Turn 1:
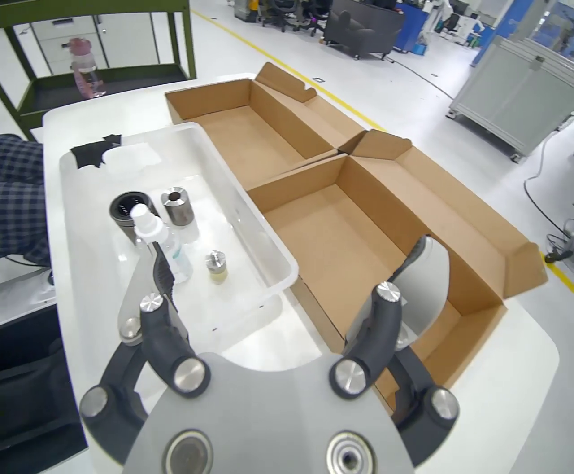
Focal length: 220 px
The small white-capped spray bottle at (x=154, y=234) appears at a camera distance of 0.205 meters.
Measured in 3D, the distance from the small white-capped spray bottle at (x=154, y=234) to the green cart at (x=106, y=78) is 1.197 meters.
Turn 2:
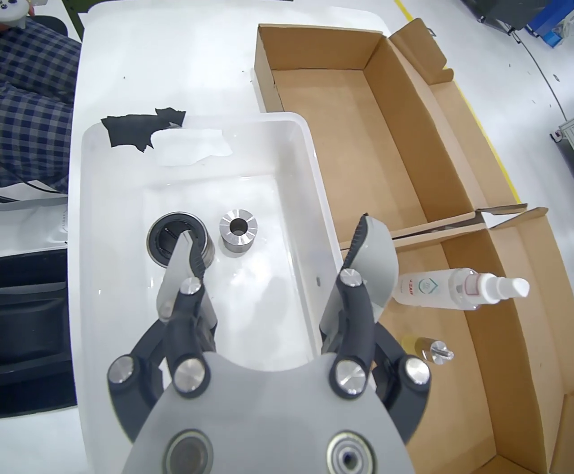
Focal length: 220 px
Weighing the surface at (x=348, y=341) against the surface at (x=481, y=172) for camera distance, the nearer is the surface at (x=348, y=341).
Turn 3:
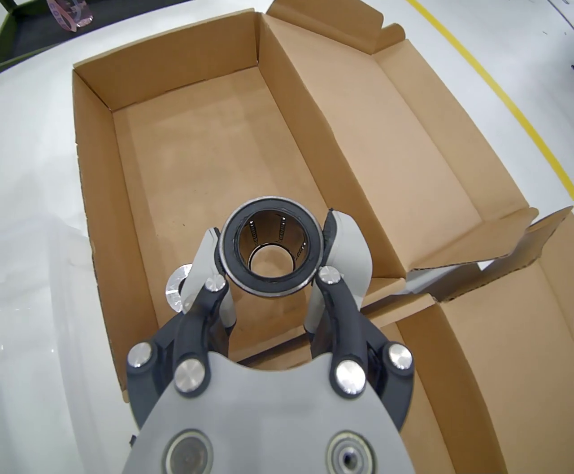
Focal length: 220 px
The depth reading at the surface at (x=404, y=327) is 0.189 meters.
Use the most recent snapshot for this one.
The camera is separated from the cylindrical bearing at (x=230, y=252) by 0.106 meters.
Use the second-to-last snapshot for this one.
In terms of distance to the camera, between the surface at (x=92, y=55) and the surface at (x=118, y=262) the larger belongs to the surface at (x=92, y=55).
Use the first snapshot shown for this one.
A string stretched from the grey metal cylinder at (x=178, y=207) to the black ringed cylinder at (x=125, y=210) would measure 0.067 meters.
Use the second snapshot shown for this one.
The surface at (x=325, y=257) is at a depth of 0.191 meters.
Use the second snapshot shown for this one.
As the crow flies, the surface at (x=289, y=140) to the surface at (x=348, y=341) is 0.208 meters.
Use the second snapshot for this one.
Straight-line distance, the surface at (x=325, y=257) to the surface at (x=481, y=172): 0.429 meters.
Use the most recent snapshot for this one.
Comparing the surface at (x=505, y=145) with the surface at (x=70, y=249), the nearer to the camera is the surface at (x=70, y=249).
